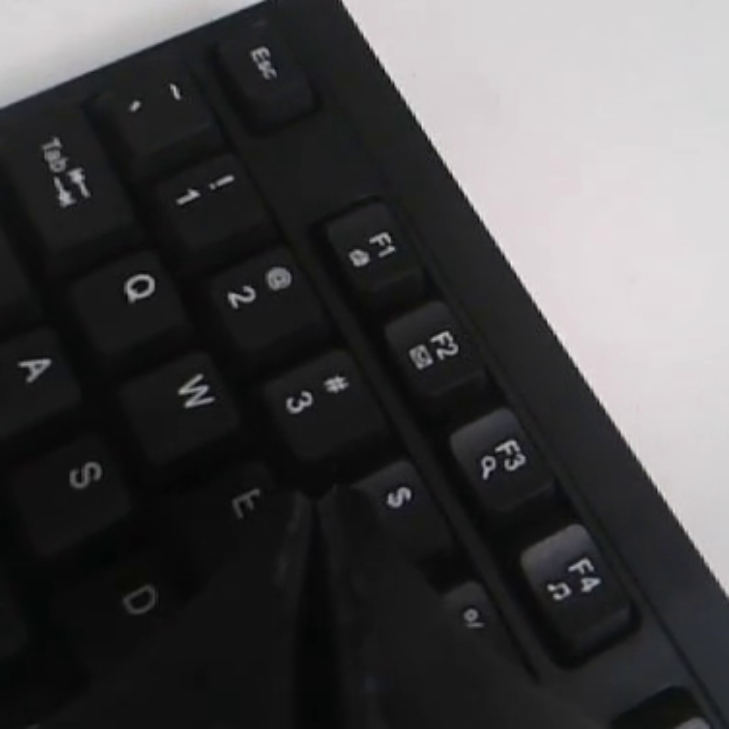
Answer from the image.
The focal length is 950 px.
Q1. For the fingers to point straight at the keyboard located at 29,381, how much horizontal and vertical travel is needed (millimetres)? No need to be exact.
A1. 41 left / 19 up

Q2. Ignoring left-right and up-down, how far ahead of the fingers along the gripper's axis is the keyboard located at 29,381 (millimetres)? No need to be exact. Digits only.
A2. 29

